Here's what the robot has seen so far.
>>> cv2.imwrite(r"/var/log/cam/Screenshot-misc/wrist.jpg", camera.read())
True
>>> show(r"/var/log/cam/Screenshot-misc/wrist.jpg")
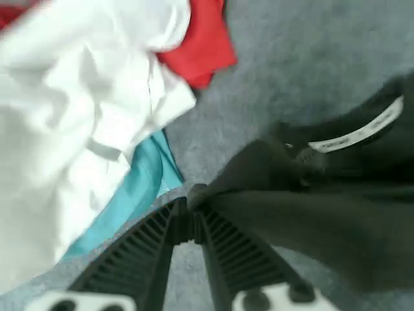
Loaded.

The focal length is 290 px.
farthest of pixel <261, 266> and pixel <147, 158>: Pixel <147, 158>
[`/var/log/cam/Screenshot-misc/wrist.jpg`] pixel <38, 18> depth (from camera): 18.8 cm
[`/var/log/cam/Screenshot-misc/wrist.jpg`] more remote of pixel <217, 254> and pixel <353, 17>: Pixel <353, 17>
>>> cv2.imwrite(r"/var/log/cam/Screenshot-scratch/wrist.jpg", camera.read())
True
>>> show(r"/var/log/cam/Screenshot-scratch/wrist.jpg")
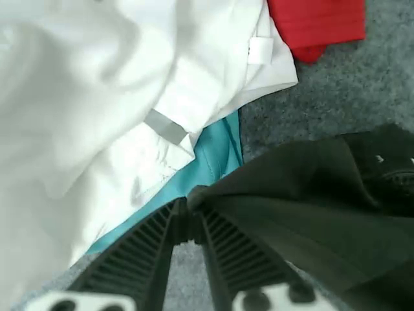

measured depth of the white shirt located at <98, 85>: 12.5 cm
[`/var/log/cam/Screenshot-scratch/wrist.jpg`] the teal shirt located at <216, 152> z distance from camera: 18.4 cm
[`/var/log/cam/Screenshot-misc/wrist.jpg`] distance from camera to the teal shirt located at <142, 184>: 24.6 cm
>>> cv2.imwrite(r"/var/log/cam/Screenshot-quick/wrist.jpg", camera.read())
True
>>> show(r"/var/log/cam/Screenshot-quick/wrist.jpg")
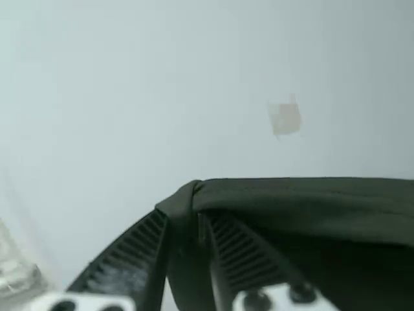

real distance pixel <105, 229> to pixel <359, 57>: 57.5 cm
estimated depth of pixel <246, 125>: 55.5 cm
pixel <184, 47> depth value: 51.9 cm
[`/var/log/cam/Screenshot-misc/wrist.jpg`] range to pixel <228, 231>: 10.6 cm
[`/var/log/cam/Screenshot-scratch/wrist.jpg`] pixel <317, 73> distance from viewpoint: 19.4 cm
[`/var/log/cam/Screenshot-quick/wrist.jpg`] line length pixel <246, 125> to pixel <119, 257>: 47.9 cm
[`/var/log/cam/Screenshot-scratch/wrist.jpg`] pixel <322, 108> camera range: 19.6 cm
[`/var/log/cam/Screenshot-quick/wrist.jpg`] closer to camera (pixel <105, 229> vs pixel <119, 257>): Pixel <119, 257>
